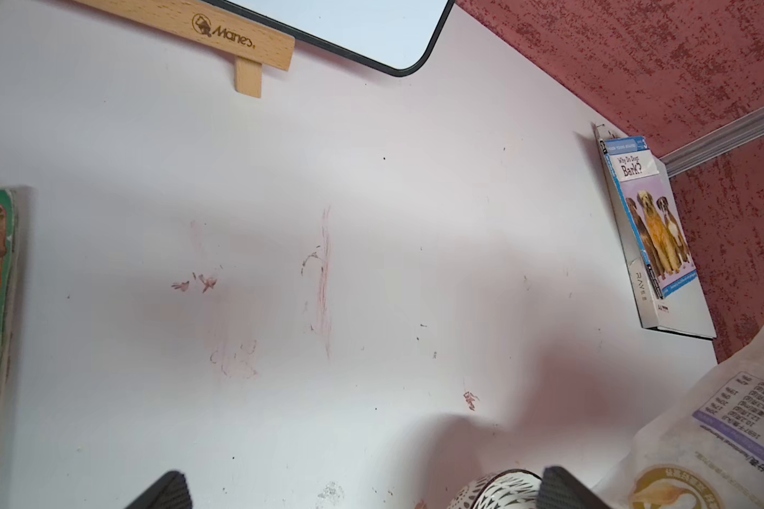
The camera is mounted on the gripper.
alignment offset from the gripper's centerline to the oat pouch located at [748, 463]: 203 millimetres to the right, 80 millimetres down
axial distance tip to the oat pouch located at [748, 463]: 68 millimetres
